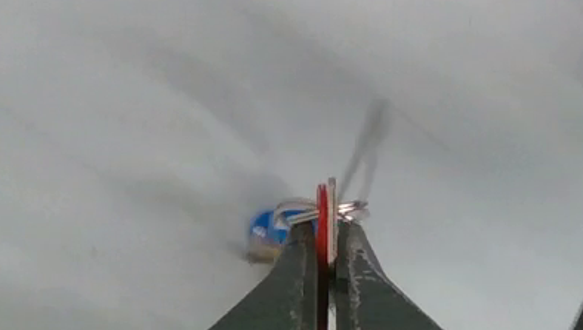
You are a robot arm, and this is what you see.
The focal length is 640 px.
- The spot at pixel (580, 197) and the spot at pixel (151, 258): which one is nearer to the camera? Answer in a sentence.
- Depth-wise, of the spot at pixel (580, 197) and the spot at pixel (151, 258), the nearer is the spot at pixel (151, 258).
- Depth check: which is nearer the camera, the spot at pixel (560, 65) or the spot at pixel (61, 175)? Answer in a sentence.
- In the depth comparison of the spot at pixel (560, 65) and the spot at pixel (61, 175), the closer one is the spot at pixel (61, 175).
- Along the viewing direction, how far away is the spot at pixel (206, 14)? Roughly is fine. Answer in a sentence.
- The estimated depth of the spot at pixel (206, 14) from the camera is 14 inches.
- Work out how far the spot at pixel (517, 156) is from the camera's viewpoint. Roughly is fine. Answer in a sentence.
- The depth of the spot at pixel (517, 156) is 15 inches.
